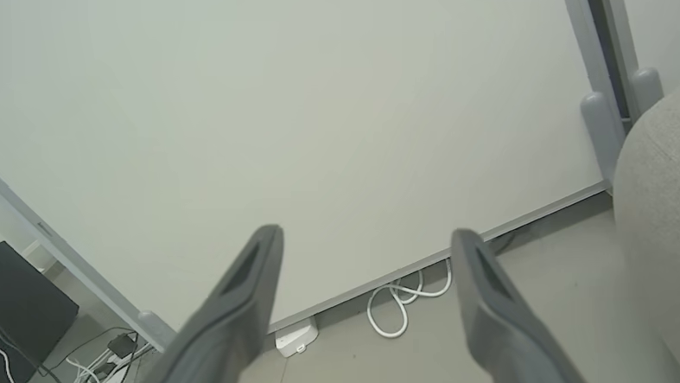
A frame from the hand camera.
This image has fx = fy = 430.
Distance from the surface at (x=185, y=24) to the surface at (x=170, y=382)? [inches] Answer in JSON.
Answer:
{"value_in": 26.5}
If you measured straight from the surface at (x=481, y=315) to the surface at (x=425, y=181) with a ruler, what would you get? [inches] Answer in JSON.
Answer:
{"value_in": 26.6}
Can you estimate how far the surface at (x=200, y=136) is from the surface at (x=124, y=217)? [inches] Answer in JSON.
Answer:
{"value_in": 9.5}
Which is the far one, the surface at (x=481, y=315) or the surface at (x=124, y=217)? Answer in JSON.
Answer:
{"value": "surface at (x=124, y=217)"}
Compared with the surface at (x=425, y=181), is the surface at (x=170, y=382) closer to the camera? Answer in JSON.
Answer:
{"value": true}
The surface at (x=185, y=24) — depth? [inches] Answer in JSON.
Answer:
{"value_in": 25.5}
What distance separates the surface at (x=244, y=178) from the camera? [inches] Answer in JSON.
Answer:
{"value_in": 30.0}
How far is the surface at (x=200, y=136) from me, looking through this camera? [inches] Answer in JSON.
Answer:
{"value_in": 28.8}
